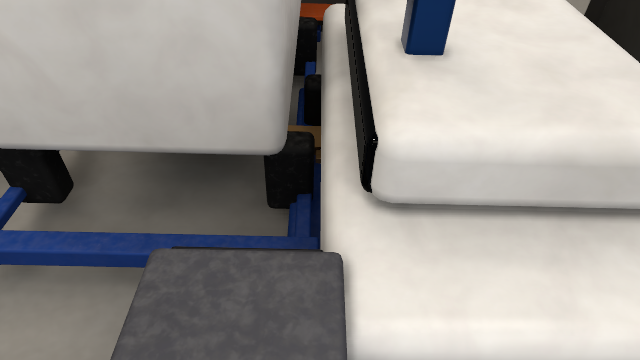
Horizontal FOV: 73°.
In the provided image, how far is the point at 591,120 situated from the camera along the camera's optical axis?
1.428 m

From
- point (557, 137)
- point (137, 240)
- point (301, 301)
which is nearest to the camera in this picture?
point (301, 301)

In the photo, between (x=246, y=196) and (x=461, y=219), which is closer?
(x=461, y=219)

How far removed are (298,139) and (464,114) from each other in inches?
54.90

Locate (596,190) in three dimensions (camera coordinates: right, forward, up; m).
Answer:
(0.946, 1.475, -0.036)

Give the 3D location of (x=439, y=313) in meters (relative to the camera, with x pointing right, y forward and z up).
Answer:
(0.352, 1.270, -0.393)

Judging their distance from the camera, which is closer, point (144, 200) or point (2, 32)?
point (2, 32)

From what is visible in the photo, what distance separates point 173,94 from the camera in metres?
2.147

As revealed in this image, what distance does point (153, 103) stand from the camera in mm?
2182

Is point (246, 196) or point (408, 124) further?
point (246, 196)

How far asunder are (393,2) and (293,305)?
1653 millimetres

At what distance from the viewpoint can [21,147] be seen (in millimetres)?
2388

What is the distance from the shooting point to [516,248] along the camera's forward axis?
1.463m

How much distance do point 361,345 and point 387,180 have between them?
53.7 centimetres

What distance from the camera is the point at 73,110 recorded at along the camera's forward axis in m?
2.212

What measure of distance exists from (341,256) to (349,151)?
21.85 inches

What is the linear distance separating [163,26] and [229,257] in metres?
1.160

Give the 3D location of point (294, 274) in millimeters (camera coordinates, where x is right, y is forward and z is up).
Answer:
(-78, 1311, -287)

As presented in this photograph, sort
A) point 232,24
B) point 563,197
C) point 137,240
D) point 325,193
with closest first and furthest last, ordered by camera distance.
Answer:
1. point 563,197
2. point 325,193
3. point 232,24
4. point 137,240

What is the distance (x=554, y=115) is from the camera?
4.740 ft

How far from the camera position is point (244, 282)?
1285mm

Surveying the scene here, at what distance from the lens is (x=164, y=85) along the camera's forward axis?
6.935 ft

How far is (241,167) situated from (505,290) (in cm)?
252.8
